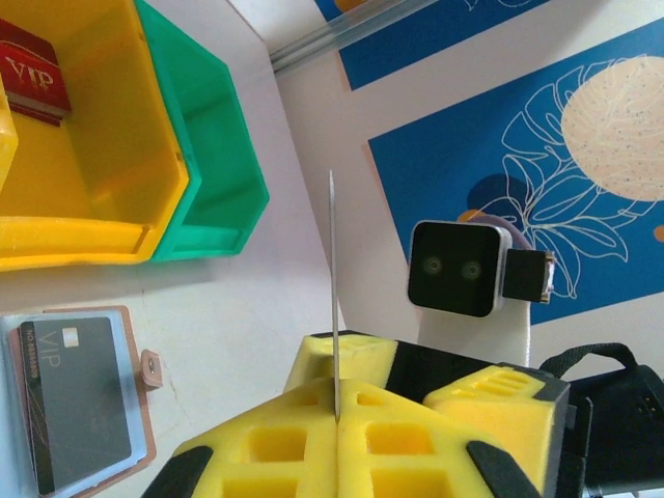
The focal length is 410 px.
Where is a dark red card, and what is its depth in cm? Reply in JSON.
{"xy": [31, 73], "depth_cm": 26.2}
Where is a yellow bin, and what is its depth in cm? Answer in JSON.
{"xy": [156, 156], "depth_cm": 27.1}
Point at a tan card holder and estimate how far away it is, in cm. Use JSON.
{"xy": [142, 415], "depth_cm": 26.5}
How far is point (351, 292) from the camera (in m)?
0.781
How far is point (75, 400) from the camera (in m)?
0.221
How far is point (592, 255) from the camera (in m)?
0.657
